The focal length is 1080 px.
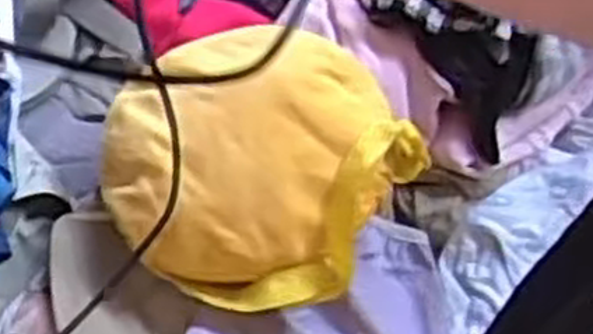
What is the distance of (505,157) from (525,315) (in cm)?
41.6

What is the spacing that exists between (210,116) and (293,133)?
52 millimetres

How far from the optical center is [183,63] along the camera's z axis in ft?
2.245

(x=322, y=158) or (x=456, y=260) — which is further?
(x=456, y=260)

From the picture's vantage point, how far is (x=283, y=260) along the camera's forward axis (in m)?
0.666

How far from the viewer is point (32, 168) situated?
74.5 centimetres

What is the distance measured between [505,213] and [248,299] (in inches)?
7.59

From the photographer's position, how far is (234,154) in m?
0.655

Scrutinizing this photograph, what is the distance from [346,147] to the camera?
2.164 feet

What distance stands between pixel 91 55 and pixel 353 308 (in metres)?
0.267

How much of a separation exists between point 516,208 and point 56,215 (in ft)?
1.024

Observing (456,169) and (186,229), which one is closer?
(186,229)

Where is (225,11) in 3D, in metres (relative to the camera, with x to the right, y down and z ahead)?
(-0.050, -0.110, 0.762)

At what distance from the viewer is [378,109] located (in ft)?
2.237

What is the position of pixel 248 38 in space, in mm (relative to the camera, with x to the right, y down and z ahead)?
(-31, -82, 688)

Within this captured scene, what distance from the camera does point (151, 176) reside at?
2.185 feet

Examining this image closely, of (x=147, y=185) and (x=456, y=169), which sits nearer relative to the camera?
(x=147, y=185)

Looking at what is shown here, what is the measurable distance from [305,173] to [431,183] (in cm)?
12.1

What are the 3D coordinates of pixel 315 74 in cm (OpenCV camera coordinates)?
(1.2, -5.7, 66.5)

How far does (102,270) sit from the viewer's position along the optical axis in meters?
0.687

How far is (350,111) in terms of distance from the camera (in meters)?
0.669
